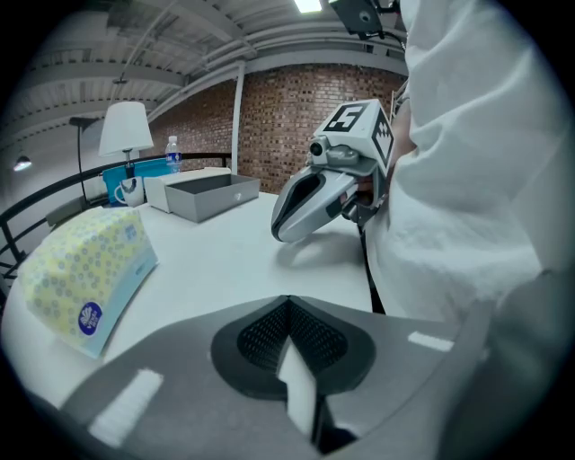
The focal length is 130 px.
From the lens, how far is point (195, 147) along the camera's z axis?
2.319 metres

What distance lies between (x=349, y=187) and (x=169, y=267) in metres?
0.228

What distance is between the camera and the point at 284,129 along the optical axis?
5.522ft

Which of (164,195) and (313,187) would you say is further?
(164,195)

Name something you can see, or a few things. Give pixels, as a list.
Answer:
- blue container [139, 171]
- white lamp [124, 130]
- water bottle [172, 153]

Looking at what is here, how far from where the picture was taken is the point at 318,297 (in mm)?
128

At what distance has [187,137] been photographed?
90.30 inches

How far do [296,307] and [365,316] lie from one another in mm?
49

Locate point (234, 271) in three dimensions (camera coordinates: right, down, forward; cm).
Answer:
(-6.2, 5.0, 14.7)

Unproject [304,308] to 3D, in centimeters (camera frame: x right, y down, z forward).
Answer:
(1.1, 5.4, 8.4)

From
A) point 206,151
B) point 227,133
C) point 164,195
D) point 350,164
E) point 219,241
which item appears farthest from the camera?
point 206,151

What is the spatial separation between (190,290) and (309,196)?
15.9 centimetres

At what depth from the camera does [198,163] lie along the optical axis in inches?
93.40

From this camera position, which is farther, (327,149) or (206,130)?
(206,130)

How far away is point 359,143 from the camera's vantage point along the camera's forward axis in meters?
0.117

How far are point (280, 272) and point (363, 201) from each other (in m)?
0.134

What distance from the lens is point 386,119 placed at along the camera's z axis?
120mm

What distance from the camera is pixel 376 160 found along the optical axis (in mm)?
119
